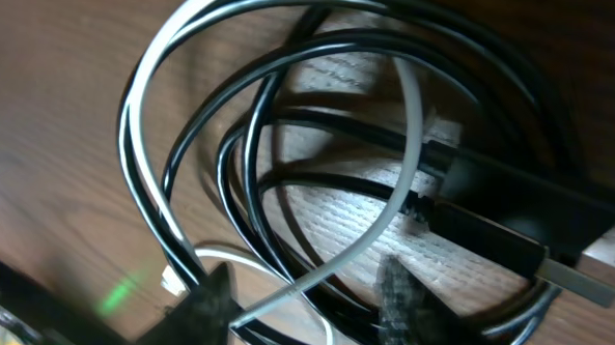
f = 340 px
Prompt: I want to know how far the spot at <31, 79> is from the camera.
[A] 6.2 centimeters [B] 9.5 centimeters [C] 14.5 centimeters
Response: [C] 14.5 centimeters

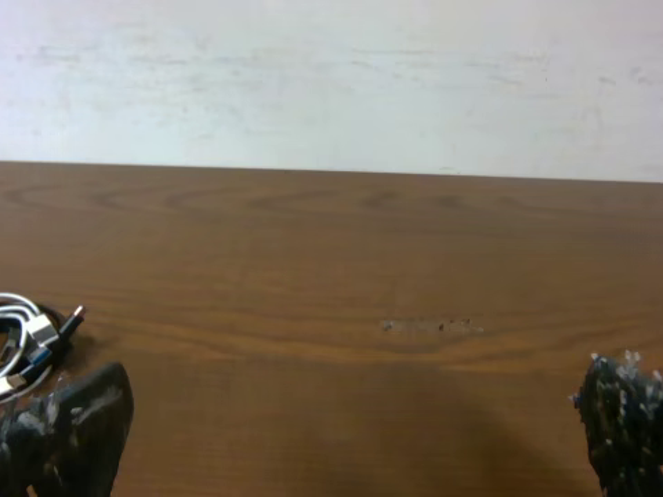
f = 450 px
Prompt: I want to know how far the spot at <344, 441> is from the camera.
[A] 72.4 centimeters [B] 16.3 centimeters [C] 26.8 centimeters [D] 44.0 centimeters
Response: [C] 26.8 centimeters

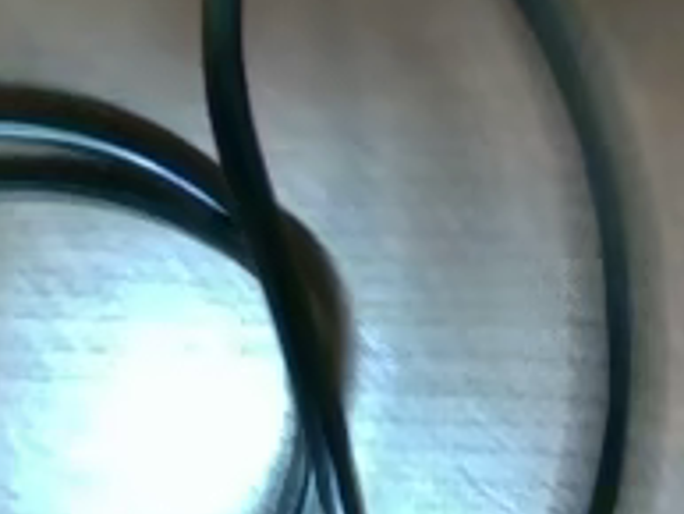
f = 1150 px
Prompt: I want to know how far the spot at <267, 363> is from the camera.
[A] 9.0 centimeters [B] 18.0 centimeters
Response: [B] 18.0 centimeters

